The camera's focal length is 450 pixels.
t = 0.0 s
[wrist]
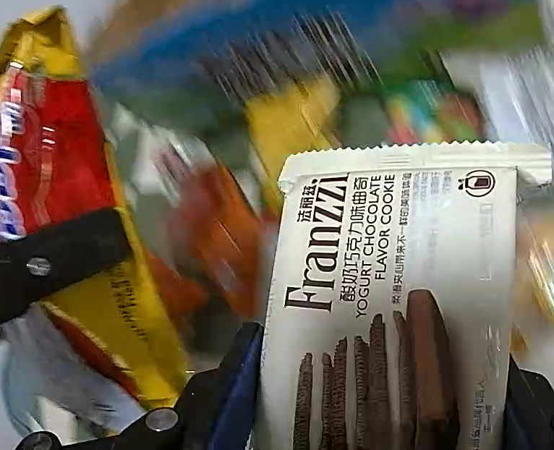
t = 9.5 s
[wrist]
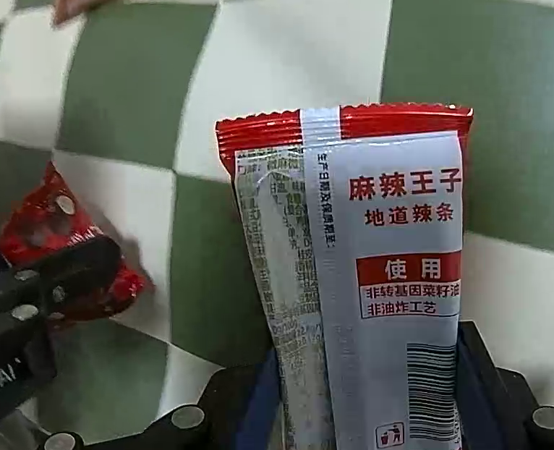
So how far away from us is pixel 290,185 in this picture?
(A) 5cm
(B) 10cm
B
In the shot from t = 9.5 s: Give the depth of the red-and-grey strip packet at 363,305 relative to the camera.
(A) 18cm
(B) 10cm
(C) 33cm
B
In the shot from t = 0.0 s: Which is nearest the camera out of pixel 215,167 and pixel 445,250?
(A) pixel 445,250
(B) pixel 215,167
A
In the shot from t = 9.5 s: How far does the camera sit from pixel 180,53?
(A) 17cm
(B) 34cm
A
